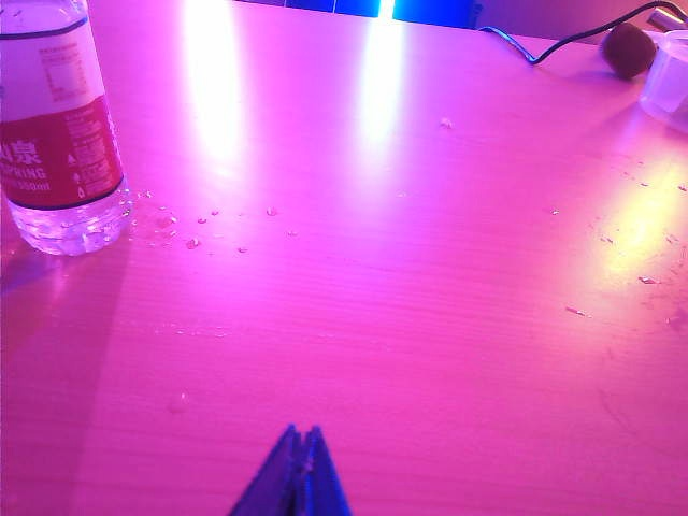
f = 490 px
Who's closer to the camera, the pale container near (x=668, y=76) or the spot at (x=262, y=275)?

spot at (x=262, y=275)

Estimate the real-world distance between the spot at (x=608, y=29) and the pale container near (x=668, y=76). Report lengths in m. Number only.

0.190

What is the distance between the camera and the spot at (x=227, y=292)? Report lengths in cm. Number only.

28.4

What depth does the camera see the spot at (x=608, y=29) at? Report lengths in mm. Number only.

686

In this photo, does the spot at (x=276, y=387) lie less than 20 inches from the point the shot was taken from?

Yes

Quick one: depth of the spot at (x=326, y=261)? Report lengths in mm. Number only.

314

